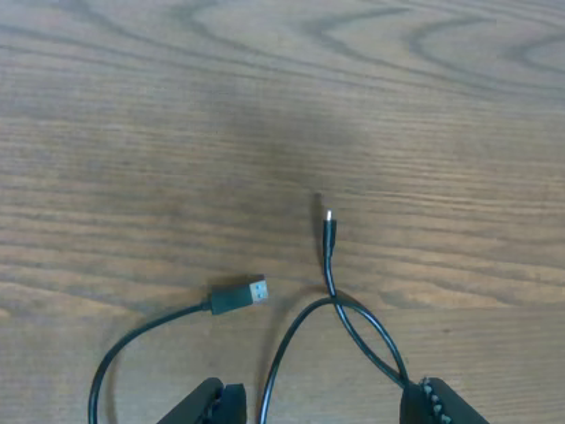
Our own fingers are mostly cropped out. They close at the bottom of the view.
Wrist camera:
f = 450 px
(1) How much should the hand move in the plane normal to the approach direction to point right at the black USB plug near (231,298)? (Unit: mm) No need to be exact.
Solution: left: 62 mm and down: 90 mm
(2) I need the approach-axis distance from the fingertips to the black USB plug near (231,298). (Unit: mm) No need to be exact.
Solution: 180 mm
